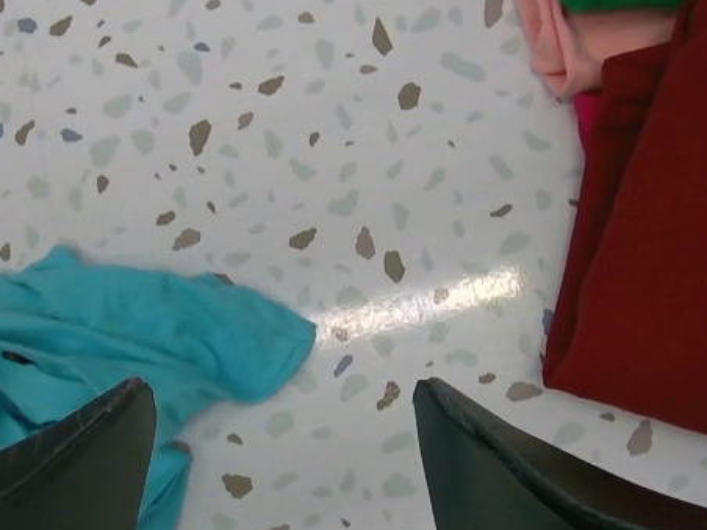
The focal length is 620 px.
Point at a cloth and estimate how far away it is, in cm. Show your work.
Location: (667, 302)
Edge pixels: (659, 46), (659, 418)
Apparent span = 418 - 46 = 372 px
Physical span ≈ 20.5 cm
Depth = focal length · physical span / apparent span = 620 · 20.5 / 372 = 34.2 cm
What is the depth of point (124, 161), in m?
0.418
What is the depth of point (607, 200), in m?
0.355
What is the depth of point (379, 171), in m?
0.397
